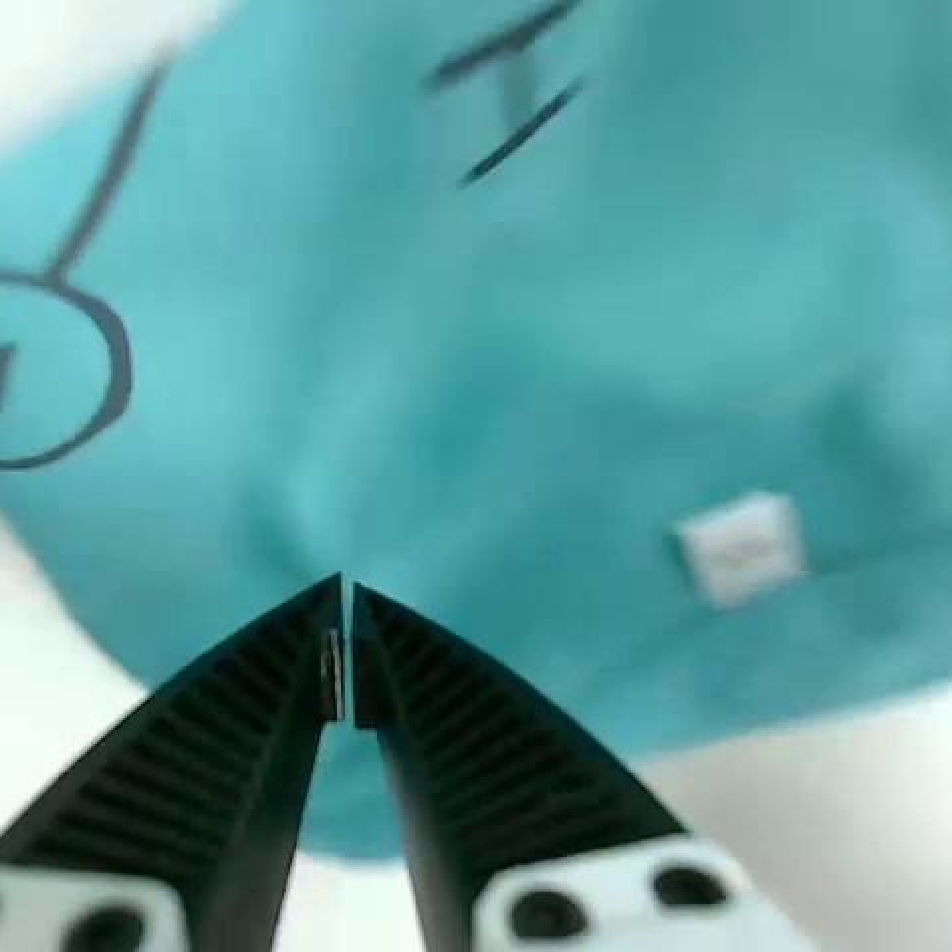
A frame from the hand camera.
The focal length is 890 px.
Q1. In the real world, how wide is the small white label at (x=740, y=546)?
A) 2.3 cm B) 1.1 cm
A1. A)

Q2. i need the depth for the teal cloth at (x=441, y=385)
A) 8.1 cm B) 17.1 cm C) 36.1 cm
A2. B)

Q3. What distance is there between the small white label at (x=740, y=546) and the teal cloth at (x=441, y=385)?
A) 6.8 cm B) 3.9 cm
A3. A)

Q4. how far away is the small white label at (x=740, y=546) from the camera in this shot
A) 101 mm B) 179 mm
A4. B)

